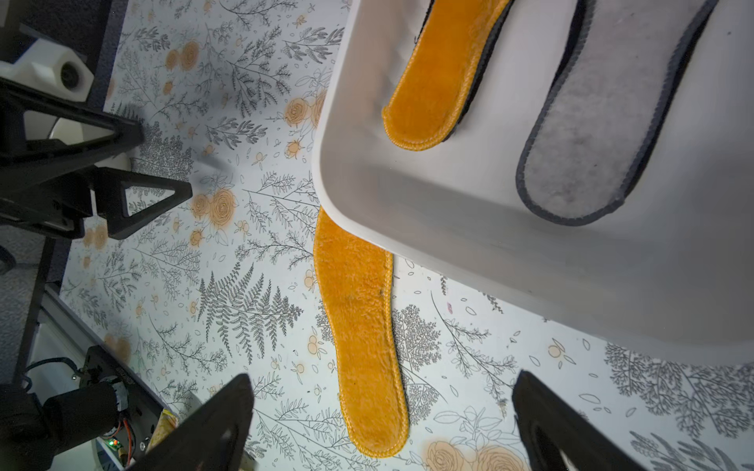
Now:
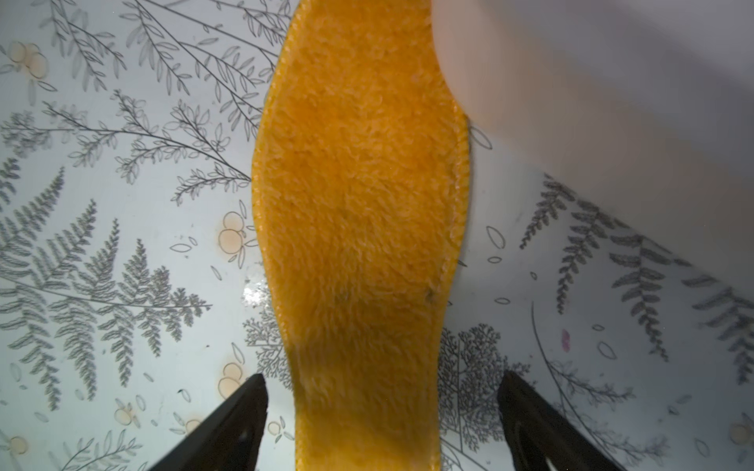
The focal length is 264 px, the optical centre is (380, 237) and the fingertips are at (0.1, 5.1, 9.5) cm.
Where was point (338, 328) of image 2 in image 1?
[347, 311]
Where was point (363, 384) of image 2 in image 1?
[359, 335]
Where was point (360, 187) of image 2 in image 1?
[350, 252]
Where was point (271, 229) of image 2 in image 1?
[320, 273]
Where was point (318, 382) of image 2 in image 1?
[343, 336]
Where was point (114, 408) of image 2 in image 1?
[270, 361]
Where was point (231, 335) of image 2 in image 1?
[311, 323]
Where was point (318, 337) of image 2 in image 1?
[340, 316]
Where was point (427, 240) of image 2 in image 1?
[375, 268]
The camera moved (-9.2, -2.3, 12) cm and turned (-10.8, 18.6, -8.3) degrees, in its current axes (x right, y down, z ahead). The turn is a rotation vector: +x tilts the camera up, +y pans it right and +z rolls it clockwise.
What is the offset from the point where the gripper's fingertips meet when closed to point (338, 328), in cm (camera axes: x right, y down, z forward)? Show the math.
Same point in image 1: (347, 311)
Lens distortion: small
With the camera's turn undone = (347, 311) rotated by (10.8, -18.6, 8.3) degrees = (248, 252)
Shift in x = 248 − 338 = -90 px
Pixels from centre = 248 − 380 = -132 px
Depth = (focal length × move right − pixels from centre × move ahead) ÷ shift = (264 × (-9.2) − (-132) × 12) ÷ (-90) = (-2428.8 − (-1584)) ÷ (-90) = -844.8 ÷ (-90) = 9.4 cm
Right of the camera ≈ -1.5 cm
Down from the camera ≈ 3.0 cm
Offset = (right, down, depth) − fingertips = (-1.5, 3.0, 9.4) − (0.1, 5.1, 9.5) = (-1.6, -2.1, -0.1) cm
Between the fingers? no
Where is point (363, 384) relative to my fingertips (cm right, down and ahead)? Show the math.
Same point in image 1: (359, 335)
Lens distortion: small
With the camera's turn undone = (359, 335) rotated by (10.8, -18.6, 8.3) degrees = (259, 277)
Shift in y = 277 − 384 = -107 px
Pixels from centre = 277 − 237 = 40 px
Depth = (focal length × move down − pixels from centre × move ahead) ÷ shift = (264 × (-2.3) − 40 × 12) ÷ (-107) = (-607.2 − 480) ÷ (-107) = -1087.2 ÷ (-107) = 10.2 cm
Right of the camera ≈ -0.7 cm
Down from the camera ≈ 5.3 cm
Offset = (right, down, depth) − fingertips = (-0.7, 5.3, 10.2) − (0.1, 5.1, 9.5) = (-0.8, 0.2, 0.7) cm
Between the fingers? maybe
